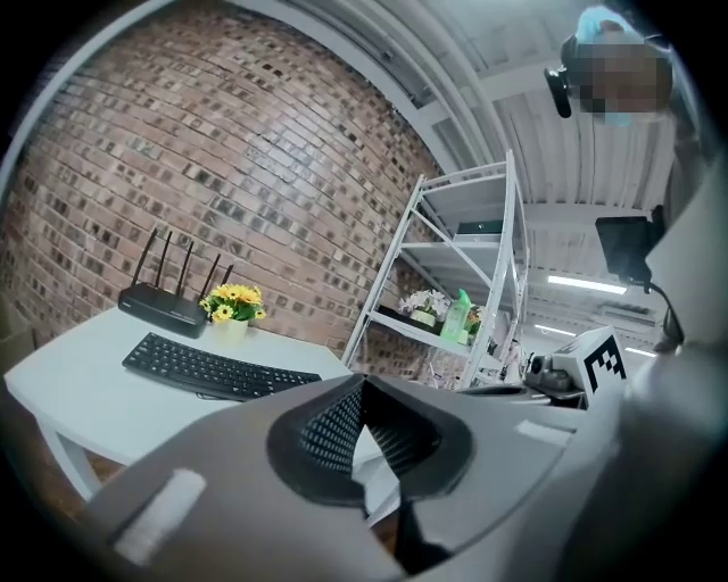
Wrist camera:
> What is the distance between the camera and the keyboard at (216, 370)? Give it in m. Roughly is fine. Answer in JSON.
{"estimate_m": 0.26}
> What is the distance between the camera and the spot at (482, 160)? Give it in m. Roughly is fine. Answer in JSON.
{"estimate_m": 1.11}
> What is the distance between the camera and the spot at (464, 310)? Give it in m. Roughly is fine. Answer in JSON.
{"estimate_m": 0.64}
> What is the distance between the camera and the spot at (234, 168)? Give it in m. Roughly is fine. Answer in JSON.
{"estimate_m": 0.49}
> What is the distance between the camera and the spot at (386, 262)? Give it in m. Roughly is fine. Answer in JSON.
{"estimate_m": 0.93}
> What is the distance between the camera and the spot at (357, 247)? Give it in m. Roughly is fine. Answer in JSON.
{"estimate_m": 0.87}
